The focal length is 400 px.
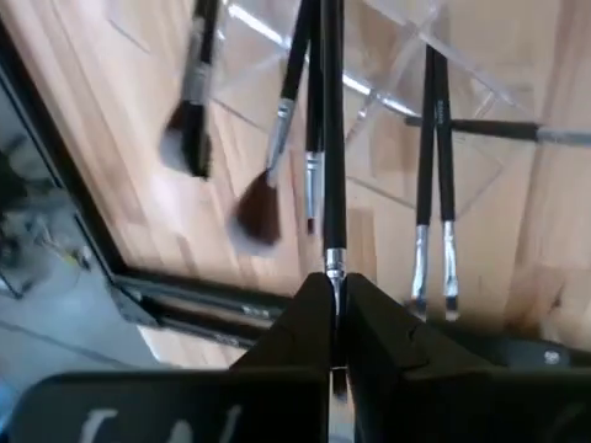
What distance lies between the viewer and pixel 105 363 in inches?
115.93

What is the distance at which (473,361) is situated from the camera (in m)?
0.061

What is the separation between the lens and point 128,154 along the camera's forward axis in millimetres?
350

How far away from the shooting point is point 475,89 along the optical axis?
8.27 inches

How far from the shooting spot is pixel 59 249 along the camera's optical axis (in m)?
2.253

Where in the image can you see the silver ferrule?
[331,263]

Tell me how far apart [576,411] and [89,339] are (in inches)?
128.38

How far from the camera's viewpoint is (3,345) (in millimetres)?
3654

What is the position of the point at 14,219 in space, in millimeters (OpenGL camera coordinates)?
(-1588, 11, -2254)

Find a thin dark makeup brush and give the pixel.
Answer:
(331, 148)

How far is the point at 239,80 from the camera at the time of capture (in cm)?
26.6

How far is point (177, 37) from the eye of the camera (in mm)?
266

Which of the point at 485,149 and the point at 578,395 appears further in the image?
the point at 485,149

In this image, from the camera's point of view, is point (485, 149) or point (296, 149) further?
point (296, 149)

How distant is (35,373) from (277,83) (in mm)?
4550

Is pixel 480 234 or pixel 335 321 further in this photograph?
pixel 480 234

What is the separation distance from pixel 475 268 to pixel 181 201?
24.6 centimetres

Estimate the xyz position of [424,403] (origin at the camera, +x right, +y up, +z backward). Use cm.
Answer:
(1.7, -2.4, -5.1)

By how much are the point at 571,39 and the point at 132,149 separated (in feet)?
1.031
